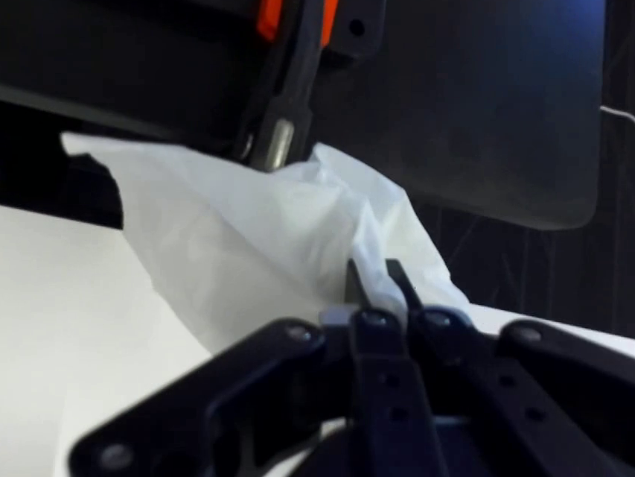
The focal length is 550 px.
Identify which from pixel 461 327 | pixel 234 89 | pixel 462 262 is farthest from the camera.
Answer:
pixel 462 262

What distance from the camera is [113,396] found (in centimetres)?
31.6

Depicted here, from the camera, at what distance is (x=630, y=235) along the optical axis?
6.344ft

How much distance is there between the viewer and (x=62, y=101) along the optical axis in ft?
0.558

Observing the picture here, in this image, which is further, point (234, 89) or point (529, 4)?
point (529, 4)

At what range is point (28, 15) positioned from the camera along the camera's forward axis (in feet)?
0.549

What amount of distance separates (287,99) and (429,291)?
0.241ft

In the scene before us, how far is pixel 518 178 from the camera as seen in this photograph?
0.282 m

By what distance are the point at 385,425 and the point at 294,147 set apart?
0.107 metres

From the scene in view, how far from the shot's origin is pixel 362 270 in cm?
15.7

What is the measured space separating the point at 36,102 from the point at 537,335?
15.8 centimetres

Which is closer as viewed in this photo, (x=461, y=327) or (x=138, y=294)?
(x=461, y=327)

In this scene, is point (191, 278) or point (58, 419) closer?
point (191, 278)

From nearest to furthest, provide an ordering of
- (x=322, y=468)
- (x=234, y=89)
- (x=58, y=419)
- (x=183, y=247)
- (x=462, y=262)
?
(x=322, y=468), (x=183, y=247), (x=234, y=89), (x=58, y=419), (x=462, y=262)

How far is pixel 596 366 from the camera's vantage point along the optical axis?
4.46 inches

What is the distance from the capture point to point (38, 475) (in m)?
0.293

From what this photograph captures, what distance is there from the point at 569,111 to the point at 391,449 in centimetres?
27.7

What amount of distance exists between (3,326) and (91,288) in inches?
1.97

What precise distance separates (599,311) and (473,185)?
5.850ft

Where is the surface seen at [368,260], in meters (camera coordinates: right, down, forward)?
(0.014, 0.006, 0.156)

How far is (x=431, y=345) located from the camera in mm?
120

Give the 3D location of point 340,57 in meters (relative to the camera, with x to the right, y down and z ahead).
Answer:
(0.009, -0.074, 0.225)

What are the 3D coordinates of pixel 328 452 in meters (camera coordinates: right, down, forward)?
(0.002, 0.035, 0.090)
